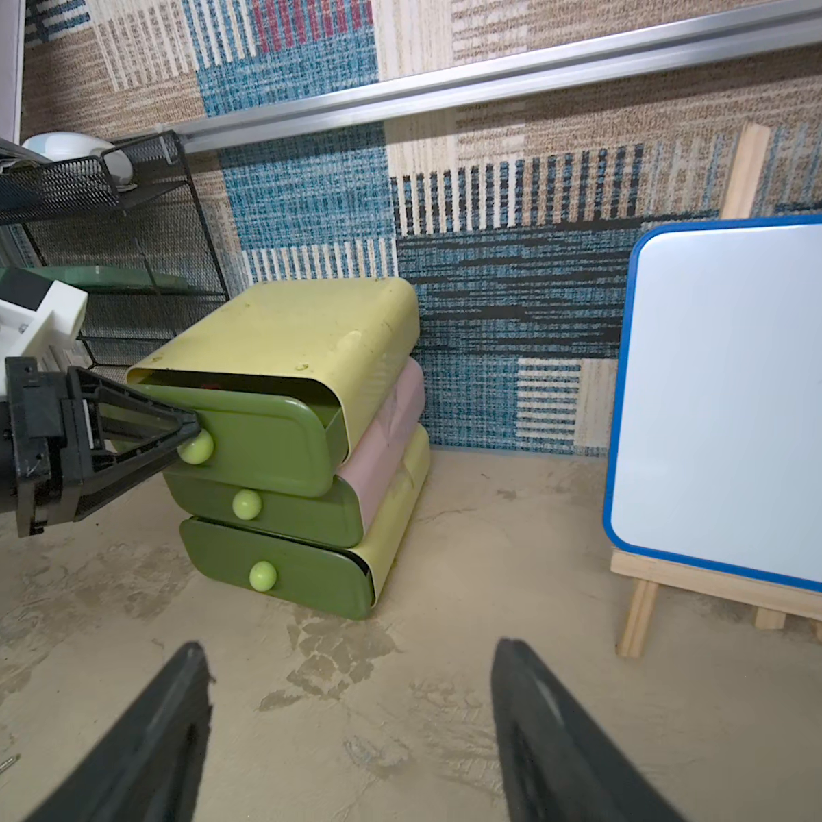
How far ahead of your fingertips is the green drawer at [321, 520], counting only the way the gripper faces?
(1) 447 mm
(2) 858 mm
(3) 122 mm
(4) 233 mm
4
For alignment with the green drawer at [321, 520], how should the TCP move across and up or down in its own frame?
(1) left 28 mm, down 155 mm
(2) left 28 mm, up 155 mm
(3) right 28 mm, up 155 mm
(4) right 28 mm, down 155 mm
1
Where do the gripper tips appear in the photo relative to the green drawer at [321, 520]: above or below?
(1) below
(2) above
1
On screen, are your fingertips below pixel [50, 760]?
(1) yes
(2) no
2
